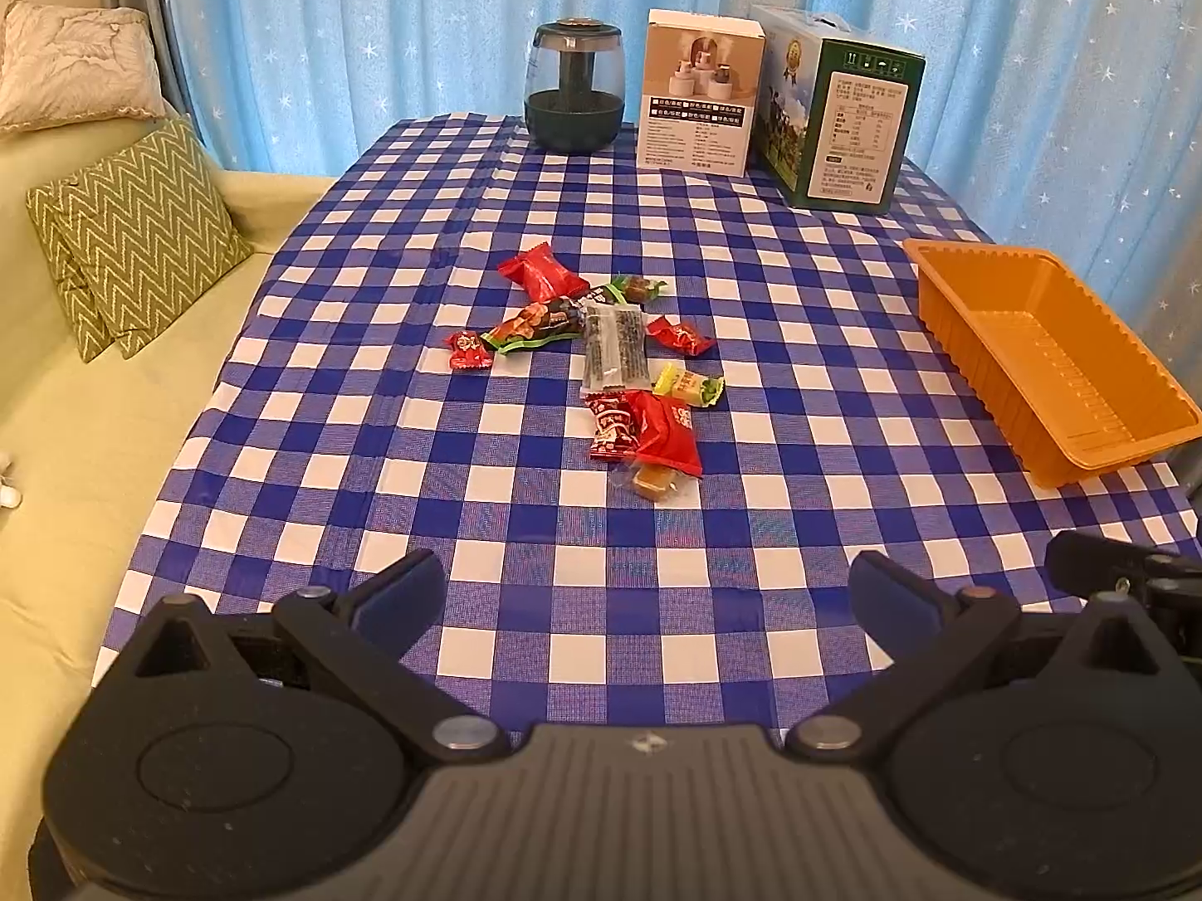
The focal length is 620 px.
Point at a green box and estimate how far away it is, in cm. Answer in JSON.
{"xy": [837, 99], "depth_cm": 57.5}
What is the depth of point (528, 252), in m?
0.512
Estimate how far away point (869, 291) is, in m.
0.557
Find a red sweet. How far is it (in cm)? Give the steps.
Position in the image: (680, 338)
Edge pixels: (651, 322), (707, 350)
Size in the image = √((707 − 651)² + (350 − 322)²) = 63 px
Actual size ≈ 4.7 cm
Distance from the camera = focal length × actual size ÷ size in the image = 620 × 4.7 ÷ 63 = 46.3 cm
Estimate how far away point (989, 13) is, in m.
0.736
